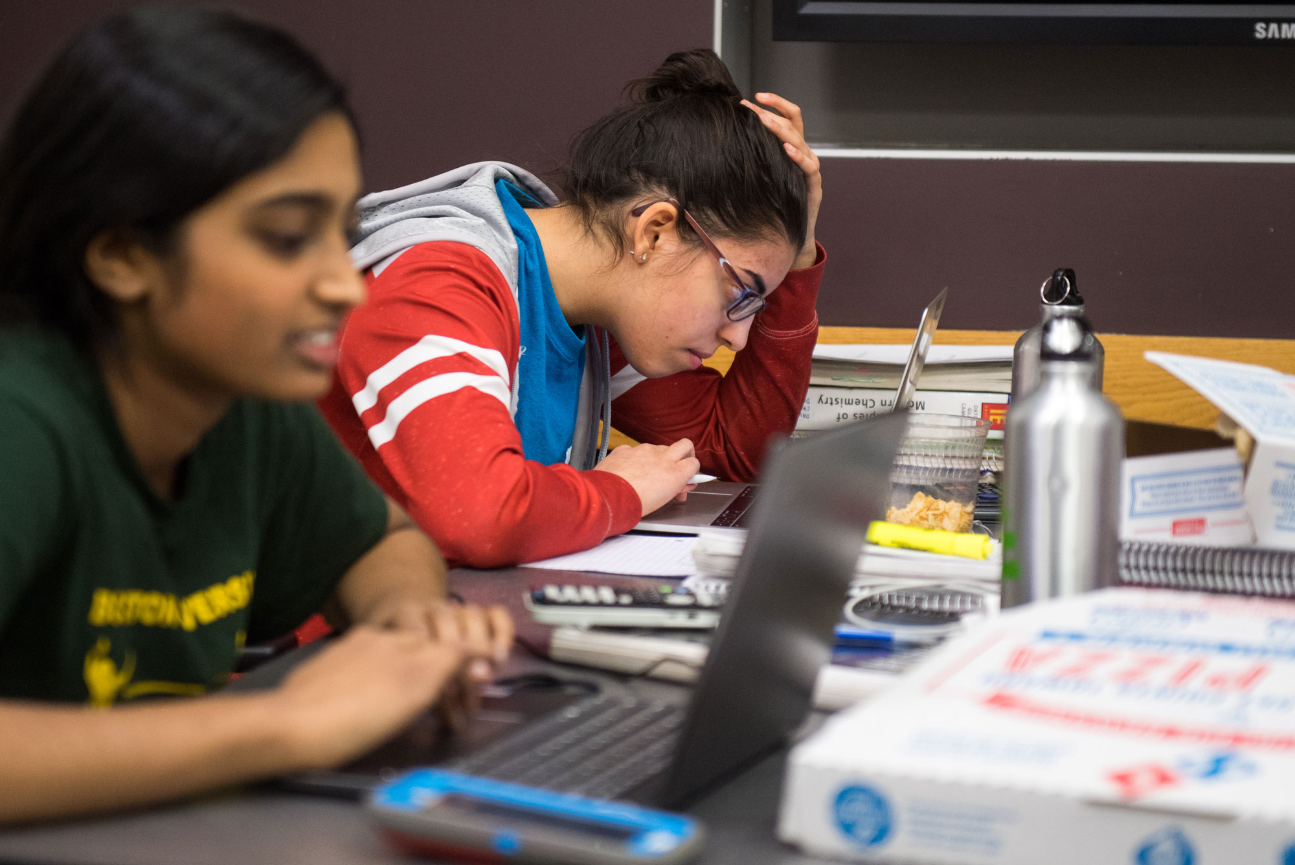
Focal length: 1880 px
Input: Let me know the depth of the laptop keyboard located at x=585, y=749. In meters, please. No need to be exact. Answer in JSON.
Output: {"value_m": 1.09}
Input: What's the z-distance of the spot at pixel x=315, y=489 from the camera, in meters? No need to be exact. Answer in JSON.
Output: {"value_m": 1.44}
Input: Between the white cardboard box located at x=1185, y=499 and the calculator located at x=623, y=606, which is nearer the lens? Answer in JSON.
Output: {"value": "calculator"}
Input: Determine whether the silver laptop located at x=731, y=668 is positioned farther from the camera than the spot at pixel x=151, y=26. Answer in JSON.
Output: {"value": false}
